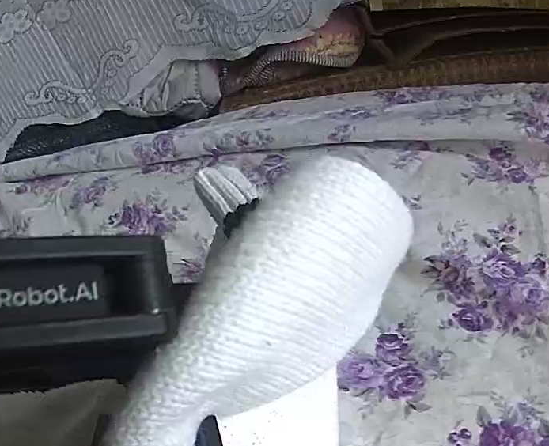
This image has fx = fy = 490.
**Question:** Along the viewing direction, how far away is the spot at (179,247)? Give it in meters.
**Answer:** 0.331 meters.

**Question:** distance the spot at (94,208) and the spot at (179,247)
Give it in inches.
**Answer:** 3.8 inches.

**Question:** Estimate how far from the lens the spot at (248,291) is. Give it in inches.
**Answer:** 4.4 inches.

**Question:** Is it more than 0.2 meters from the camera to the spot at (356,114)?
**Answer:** Yes.

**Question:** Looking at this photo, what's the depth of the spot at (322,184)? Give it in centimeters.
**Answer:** 12.2 centimeters.

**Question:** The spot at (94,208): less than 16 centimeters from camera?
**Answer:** No.

